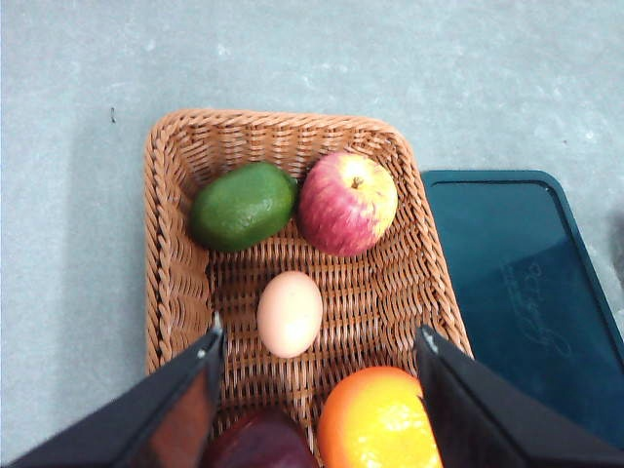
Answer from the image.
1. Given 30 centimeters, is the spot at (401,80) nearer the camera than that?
nope
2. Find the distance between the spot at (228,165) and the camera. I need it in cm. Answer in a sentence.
The picture puts the spot at (228,165) at a depth of 34.7 centimeters.
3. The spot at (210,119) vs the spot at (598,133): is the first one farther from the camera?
nope
